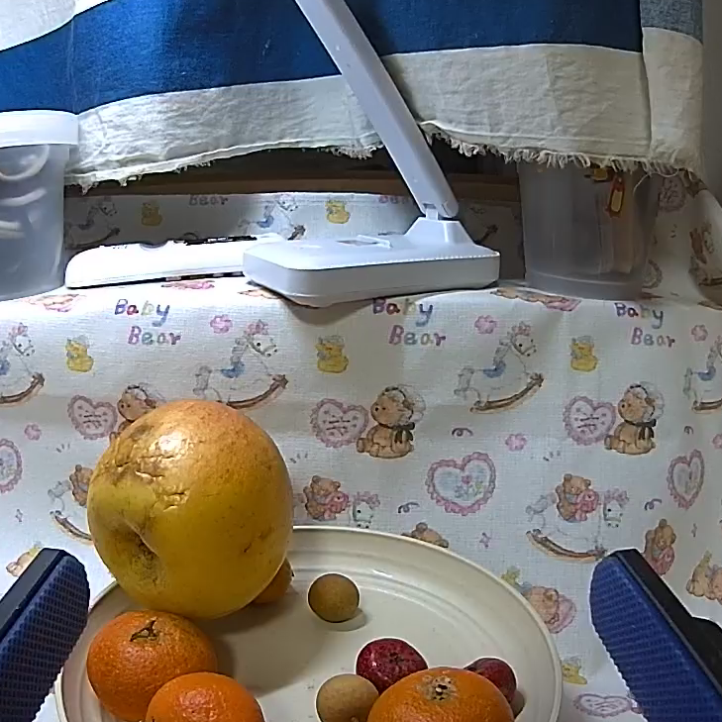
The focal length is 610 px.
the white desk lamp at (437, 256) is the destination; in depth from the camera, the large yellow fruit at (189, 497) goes farther
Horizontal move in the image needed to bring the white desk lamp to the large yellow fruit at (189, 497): left.
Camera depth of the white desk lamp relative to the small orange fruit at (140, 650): farther.
